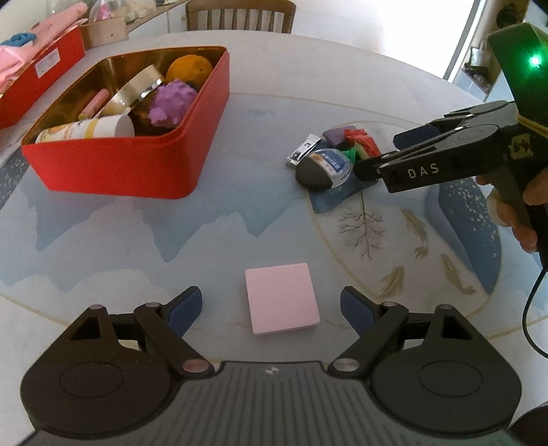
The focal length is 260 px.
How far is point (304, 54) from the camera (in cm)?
38.7
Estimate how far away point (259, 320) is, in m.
0.15
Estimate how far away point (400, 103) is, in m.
0.33
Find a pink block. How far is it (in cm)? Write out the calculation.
Position in the image: (280, 293)
Endpoints: (249, 302), (314, 293)
Span in the image = √((314 - 249)² + (302 - 293)²) = 66 px
True span ≈ 4.1 cm
Distance from the camera = focal length × true span / span in the image = 260 × 4.1 / 66 = 16.2 cm
